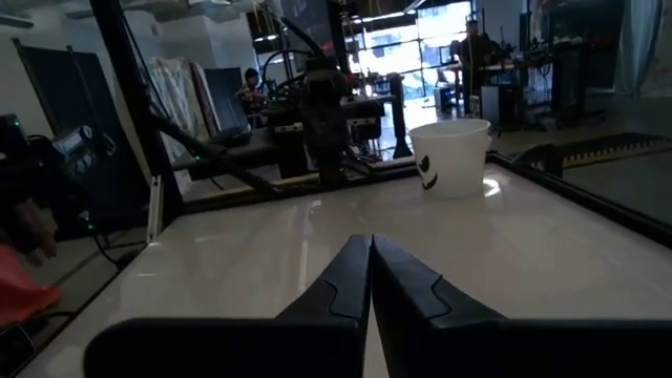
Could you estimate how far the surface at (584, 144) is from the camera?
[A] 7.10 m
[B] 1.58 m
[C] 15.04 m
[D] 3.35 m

D

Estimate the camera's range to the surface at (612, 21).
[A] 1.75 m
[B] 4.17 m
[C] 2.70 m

B

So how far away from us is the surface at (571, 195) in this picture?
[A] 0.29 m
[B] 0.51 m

B

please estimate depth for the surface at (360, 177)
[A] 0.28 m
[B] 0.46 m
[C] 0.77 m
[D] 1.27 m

C

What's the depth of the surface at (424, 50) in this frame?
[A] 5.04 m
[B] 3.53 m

A

